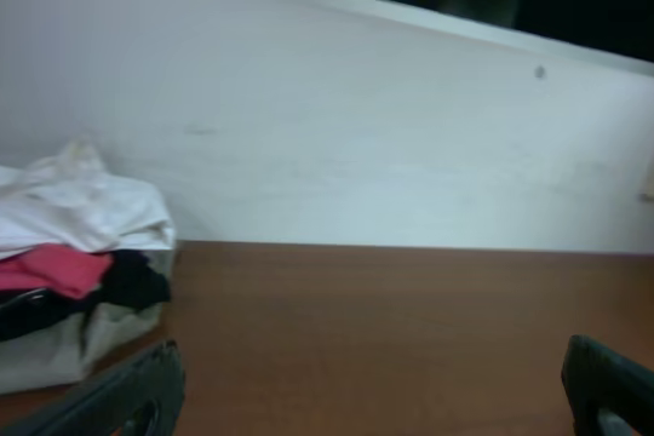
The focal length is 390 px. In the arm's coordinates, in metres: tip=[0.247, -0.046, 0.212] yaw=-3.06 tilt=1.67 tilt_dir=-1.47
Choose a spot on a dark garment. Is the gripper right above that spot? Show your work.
Dark garment: pixel (24, 310)
Spot straight below the gripper: below the picture
Offset right in the picture ~ -0.280 m
Offset up in the picture ~ 0.211 m
Picture right, in the arm's axes = (cos(yaw), sin(yaw)) = (cos(-3.06), sin(-3.06)) = (-0.997, -0.082)
Picture up, in the arm's axes = (-sin(yaw), cos(yaw)) = (0.082, -0.997)
Move = offset right * picture right + offset up * picture up = -0.280 * (-0.997, -0.082) + 0.211 * (0.082, -0.997) = (0.296, -0.187) m
New position = tip + move = (0.247, -0.046) + (0.296, -0.187) = (0.543, -0.233) m
Length of the move = sqrt(0.296**2 + (-0.187)**2) = 0.350 m
Lined up (within 0.02 m)? 0.350 >= 0.02, so no
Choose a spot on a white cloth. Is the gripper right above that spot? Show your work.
White cloth: pixel (58, 201)
Spot straight below the gripper: below the picture
Offset right in the picture ~ -0.291 m
Offset up in the picture ~ 0.274 m
Picture right, in the arm's axes = (cos(yaw), sin(yaw)) = (cos(-3.06), sin(-3.06)) = (-0.997, -0.082)
Picture up, in the arm's axes = (-sin(yaw), cos(yaw)) = (0.082, -0.997)
Move = offset right * picture right + offset up * picture up = -0.291 * (-0.997, -0.082) + 0.274 * (0.082, -0.997) = (0.313, -0.249) m
New position = tip + move = (0.247, -0.046) + (0.313, -0.249) = (0.560, -0.295) m
Length of the move = sqrt(0.313**2 + (-0.249)**2) = 0.400 m
Lined up (within 0.02 m)? 0.400 >= 0.02, so no
